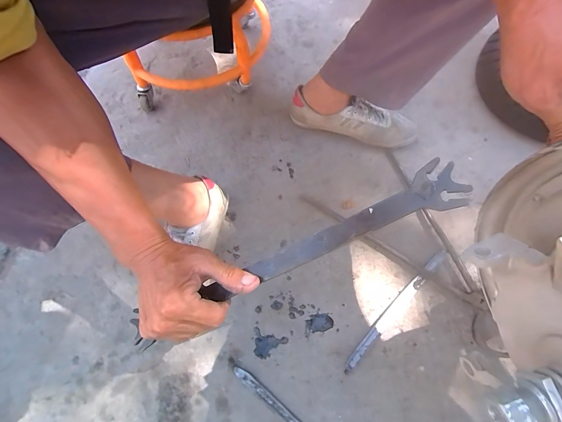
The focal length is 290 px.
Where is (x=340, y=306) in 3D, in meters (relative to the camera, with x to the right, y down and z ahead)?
(0.106, 0.171, 0.517)

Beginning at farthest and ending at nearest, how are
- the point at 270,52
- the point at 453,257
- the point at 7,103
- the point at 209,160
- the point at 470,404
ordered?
the point at 270,52
the point at 209,160
the point at 453,257
the point at 470,404
the point at 7,103

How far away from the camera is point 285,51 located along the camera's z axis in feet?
2.420

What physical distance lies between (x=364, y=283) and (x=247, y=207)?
0.271 meters

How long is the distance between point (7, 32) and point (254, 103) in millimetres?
491

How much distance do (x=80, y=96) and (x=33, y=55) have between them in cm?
4.5

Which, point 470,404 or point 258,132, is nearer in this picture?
point 470,404

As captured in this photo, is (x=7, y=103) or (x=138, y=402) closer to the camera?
(x=7, y=103)

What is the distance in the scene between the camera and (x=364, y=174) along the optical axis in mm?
607

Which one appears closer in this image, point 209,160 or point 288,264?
point 288,264

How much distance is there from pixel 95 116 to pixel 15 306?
0.437m

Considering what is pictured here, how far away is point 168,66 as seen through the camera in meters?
0.711

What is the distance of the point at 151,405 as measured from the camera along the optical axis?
1.506ft

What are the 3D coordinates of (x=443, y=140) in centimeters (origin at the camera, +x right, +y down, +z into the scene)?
(35.5, -15.5, 63.2)

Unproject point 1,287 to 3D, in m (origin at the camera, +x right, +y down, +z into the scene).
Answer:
(-0.509, 0.138, 0.526)

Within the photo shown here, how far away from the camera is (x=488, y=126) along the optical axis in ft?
2.120

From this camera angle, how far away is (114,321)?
50.6 centimetres

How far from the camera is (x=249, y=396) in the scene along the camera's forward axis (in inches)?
18.34

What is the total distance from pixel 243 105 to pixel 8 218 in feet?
1.597

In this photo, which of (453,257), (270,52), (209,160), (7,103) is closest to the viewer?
(7,103)

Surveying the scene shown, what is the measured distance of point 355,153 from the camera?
62.9cm

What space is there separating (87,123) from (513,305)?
1.319 feet

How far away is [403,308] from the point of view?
0.514 m
